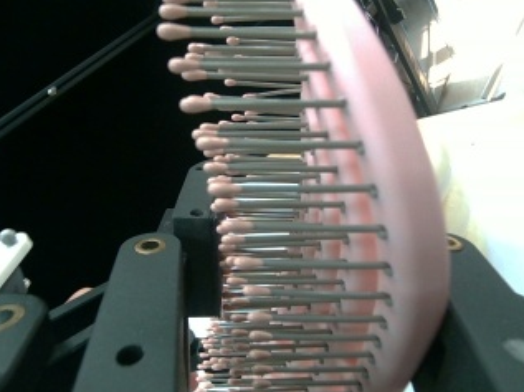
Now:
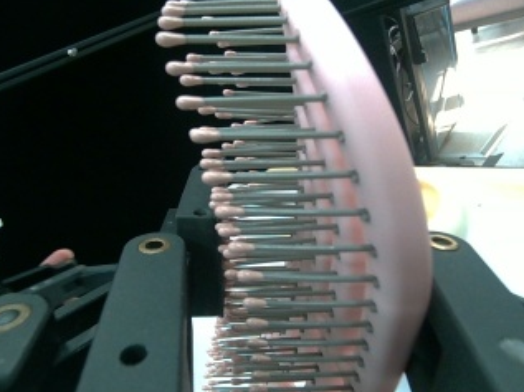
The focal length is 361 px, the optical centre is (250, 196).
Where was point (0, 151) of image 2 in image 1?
[5, 202]
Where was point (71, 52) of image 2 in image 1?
[51, 91]
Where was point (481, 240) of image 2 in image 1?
[484, 179]
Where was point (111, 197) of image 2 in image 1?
[122, 223]
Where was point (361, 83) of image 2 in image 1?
moved
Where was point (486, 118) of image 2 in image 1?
[480, 62]
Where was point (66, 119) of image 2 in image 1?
[62, 157]
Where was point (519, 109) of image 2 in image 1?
[513, 45]
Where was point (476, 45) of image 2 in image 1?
out of view
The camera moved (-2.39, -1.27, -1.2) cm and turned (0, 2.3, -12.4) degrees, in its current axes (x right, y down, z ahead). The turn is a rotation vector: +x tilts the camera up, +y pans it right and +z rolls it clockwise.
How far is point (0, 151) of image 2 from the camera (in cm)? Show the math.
Match in image 1: (5, 202)
Lens distortion: small
Without the rotation = (5, 202) rotated by (0, -2.3, 12.4) degrees = (-12, 146)
Parallax in x = -12 − 0 = -12 px
Pixels from centre = -12 − 250 = -262 px
Depth = (focal length × move right − pixels from centre × move ahead) / parallax = (361 × (-2.39) − (-262) × (-1.2)) / (-12) = (-862.79 − 314.4) / (-12) = -1177.19 / (-12) = 98.1 cm
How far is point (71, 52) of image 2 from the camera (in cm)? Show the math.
Match in image 1: (51, 91)
Lens distortion: small
Without the rotation = (51, 91) rotated by (0, -2.3, 12.4) degrees = (60, 46)
Parallax in x = 60 − 71 = -11 px
Pixels from centre = 60 − 250 = -190 px
Depth = (focal length × move right − pixels from centre × move ahead) / parallax = (361 × (-2.39) − (-190) × (-1.2)) / (-11) = (-862.79 − 228) / (-11) = -1090.79 / (-11) = 99.2 cm
